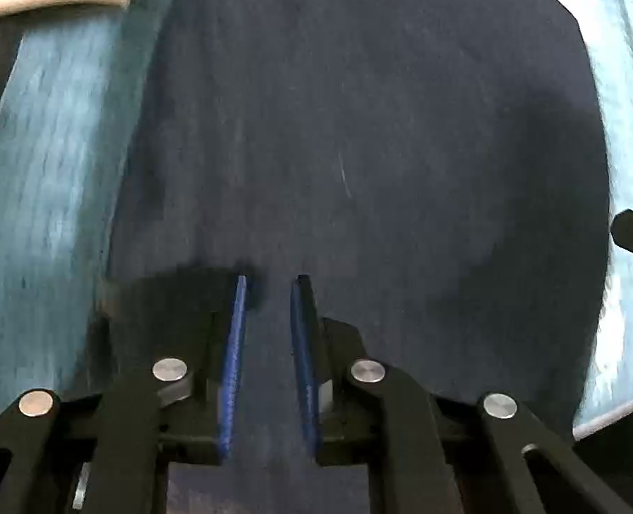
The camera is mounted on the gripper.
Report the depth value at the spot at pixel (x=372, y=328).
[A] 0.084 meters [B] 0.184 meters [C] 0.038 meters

B

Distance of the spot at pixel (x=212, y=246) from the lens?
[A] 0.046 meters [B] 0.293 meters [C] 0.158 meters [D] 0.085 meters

C

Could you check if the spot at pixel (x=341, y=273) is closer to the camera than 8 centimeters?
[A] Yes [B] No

B

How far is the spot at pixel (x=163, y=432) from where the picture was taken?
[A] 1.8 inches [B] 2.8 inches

B

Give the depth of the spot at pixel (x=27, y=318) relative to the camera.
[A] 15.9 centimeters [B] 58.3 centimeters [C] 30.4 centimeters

A

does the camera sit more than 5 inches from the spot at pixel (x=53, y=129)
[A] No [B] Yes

B

